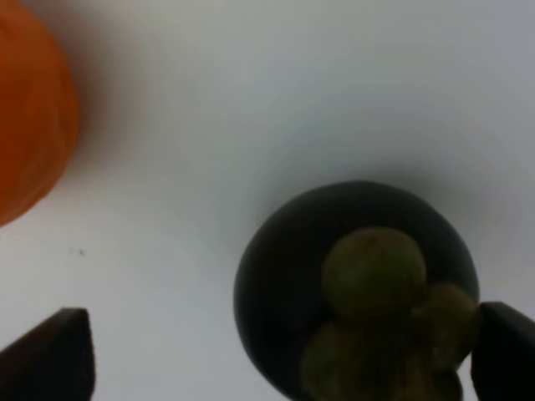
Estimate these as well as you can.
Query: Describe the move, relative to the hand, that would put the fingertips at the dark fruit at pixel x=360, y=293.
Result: Right by 1.8 cm / up by 1.1 cm / back by 0.3 cm
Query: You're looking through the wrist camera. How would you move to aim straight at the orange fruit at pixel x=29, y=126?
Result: Left by 5.6 cm / up by 4.4 cm
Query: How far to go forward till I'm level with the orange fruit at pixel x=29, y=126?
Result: 1.7 cm
